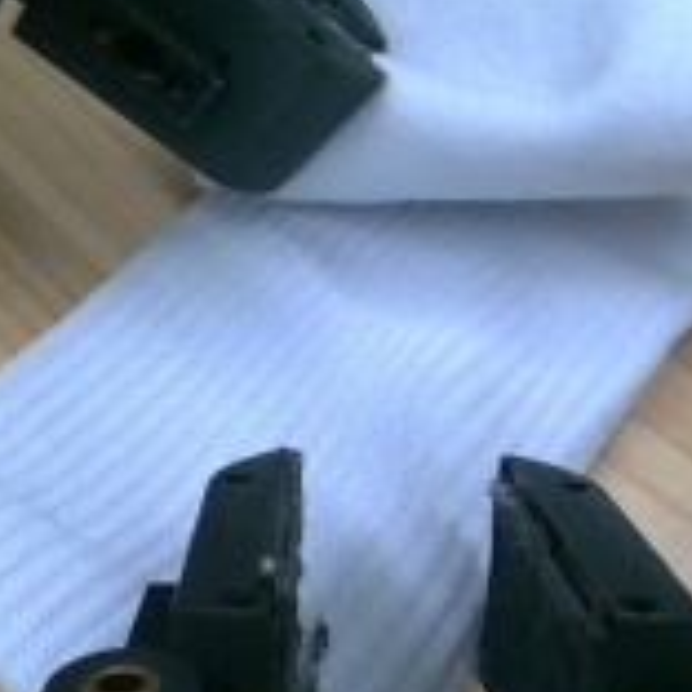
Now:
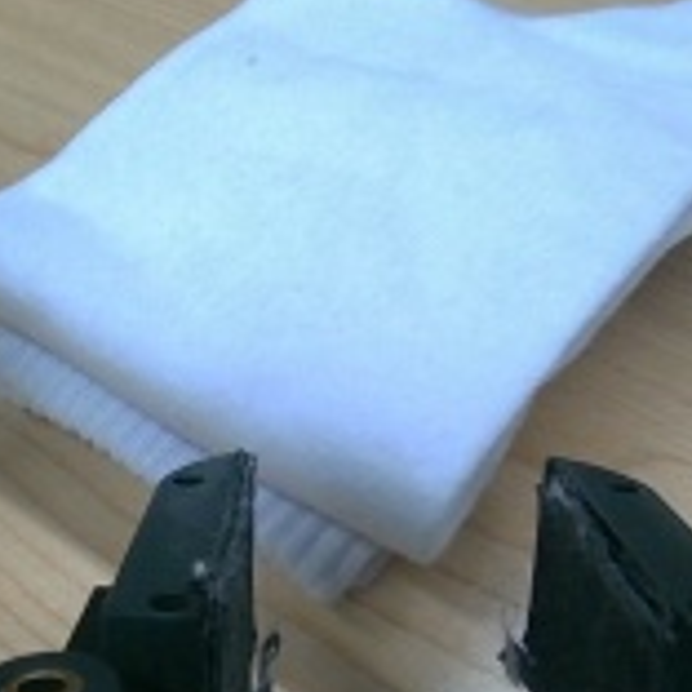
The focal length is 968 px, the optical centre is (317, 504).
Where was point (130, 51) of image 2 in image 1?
out of view
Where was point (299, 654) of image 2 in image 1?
hidden
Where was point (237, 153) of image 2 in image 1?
[571, 40]
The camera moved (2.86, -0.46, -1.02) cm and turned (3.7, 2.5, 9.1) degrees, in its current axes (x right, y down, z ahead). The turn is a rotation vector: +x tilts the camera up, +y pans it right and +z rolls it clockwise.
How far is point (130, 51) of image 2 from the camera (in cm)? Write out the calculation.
Match in image 1: out of view, so can't triangulate
Depth ~ 21.4 cm
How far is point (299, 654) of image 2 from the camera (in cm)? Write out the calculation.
Match in image 1: hidden, so can't triangulate
Depth ~ 13.4 cm
